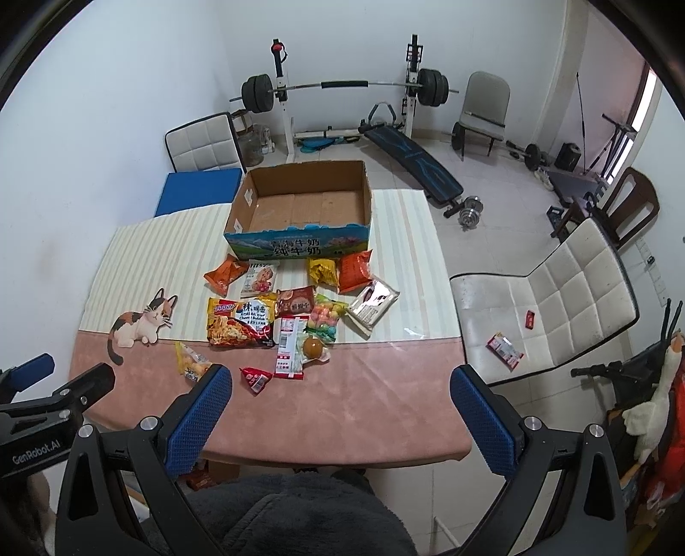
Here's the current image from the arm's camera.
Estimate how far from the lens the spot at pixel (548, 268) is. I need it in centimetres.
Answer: Depth: 76.5 centimetres.
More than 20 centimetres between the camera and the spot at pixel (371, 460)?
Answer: Yes.
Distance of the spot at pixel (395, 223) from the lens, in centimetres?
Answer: Roughly 68.4 centimetres.
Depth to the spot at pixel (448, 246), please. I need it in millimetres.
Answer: 1458 millimetres or so.
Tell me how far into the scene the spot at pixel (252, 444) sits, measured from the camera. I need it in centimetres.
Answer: Depth: 45.1 centimetres.
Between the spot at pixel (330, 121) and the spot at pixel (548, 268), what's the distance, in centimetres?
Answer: It comes to 190.7 centimetres.
